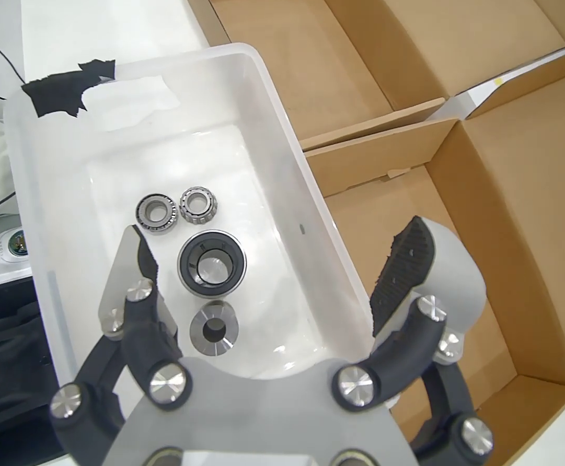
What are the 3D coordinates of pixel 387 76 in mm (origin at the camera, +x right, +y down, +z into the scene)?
(138, -206, 309)

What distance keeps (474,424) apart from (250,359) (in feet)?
0.691

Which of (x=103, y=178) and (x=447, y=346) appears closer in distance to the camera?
(x=447, y=346)

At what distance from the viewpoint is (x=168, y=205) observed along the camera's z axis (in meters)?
0.239

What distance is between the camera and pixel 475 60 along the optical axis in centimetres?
26.8

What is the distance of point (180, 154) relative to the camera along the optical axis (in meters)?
0.265

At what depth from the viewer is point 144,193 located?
0.821 feet

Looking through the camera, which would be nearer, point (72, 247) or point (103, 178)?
point (72, 247)

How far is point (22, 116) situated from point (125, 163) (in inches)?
3.75

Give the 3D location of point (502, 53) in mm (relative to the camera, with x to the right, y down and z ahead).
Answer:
(267, -215, 269)

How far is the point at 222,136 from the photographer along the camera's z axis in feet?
0.911

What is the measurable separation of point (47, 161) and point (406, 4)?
1.413 ft

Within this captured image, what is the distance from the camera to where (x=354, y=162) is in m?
0.251

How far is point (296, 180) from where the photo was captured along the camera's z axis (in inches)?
7.92

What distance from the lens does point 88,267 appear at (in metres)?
0.225

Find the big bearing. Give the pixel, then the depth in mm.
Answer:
[211,264], 205 mm

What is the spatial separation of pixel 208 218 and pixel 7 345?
55.1 centimetres

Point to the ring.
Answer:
(216,327)

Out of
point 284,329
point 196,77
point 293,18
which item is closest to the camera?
point 196,77
